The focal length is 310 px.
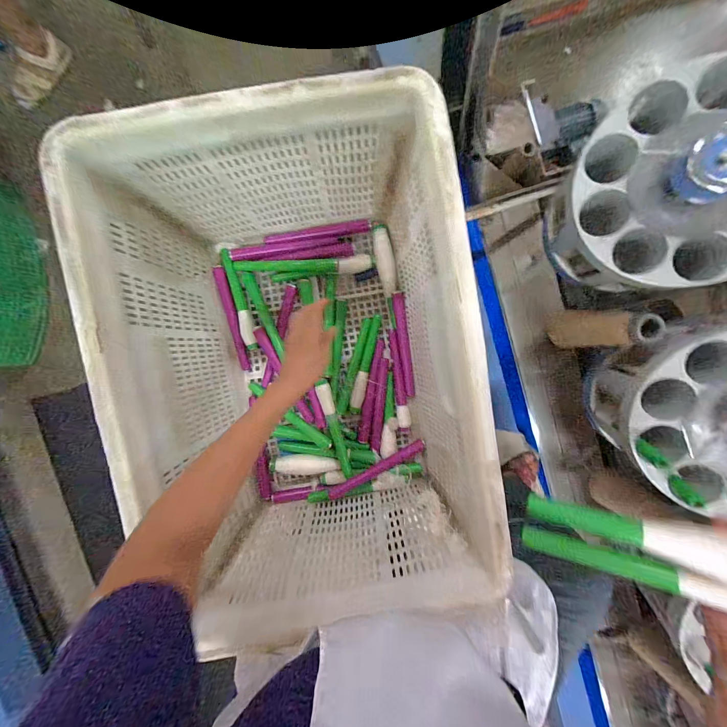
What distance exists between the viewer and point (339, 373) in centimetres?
60.3

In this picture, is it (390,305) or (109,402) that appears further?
(390,305)

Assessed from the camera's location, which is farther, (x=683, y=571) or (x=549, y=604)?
(x=549, y=604)

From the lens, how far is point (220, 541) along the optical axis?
0.480 m

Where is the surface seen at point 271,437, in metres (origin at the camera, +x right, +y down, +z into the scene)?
(-0.190, 0.153, 0.629)

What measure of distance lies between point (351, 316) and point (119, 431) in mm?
415

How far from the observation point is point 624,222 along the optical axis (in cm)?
38.7

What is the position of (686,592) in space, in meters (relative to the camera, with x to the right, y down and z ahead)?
(0.264, 0.187, 0.249)

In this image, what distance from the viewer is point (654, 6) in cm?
105.3

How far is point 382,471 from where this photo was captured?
57.7 centimetres

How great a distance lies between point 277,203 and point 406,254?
0.233 meters

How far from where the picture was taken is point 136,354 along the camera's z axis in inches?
14.87

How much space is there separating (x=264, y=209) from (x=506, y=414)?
2.747ft

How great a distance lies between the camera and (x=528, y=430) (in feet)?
3.431

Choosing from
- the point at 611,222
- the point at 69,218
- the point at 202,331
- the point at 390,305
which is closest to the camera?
the point at 69,218

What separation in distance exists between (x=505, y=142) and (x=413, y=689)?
3.515 ft

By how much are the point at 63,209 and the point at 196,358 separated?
0.245 metres

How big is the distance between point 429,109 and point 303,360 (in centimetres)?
31.5

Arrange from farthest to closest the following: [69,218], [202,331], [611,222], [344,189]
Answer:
[202,331] > [344,189] > [611,222] > [69,218]

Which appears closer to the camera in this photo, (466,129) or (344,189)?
(344,189)

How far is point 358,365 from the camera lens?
60.5 centimetres

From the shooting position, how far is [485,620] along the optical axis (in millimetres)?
425

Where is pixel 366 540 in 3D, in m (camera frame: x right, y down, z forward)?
(0.005, 0.277, 0.479)
